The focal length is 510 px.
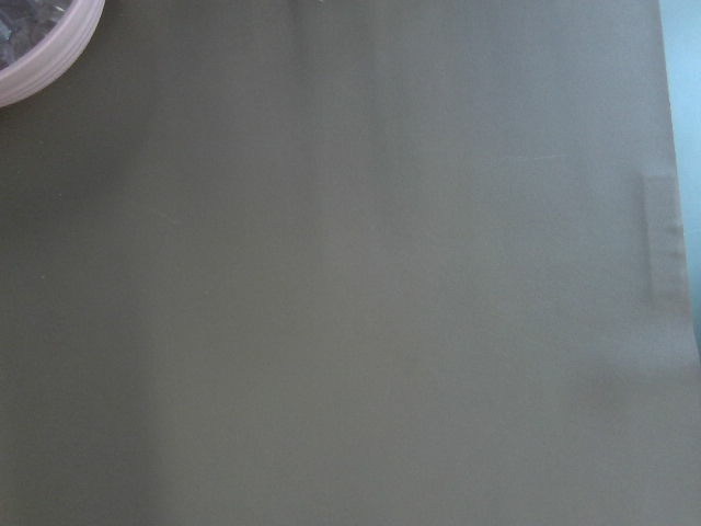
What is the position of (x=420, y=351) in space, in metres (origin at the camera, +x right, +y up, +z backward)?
(0.050, -0.066, -0.371)

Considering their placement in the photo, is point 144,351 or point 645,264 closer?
point 144,351

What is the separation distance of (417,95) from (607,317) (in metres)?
0.23

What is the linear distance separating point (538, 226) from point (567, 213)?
0.088ft

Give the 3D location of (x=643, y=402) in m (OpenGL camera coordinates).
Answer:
(0.232, -0.112, -0.402)

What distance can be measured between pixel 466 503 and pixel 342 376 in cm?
13.5

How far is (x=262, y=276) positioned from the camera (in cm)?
35.2

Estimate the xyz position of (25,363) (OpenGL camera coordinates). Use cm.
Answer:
(-21.1, -6.6, -32.6)

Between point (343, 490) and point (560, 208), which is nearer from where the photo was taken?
point (343, 490)

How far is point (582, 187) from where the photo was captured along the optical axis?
15.52 inches

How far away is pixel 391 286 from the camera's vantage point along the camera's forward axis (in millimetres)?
368

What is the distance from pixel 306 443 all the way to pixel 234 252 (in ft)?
0.47

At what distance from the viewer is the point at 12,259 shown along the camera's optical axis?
0.33 meters

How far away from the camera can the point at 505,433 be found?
38.2 centimetres

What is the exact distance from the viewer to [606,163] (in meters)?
0.40

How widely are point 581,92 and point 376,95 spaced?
16.4cm

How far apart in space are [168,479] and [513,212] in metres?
0.31

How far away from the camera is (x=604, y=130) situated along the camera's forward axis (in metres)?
0.40

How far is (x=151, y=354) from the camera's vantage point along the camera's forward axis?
33.9cm

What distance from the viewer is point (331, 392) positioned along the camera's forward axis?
1.180 feet

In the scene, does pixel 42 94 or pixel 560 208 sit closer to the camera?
pixel 42 94
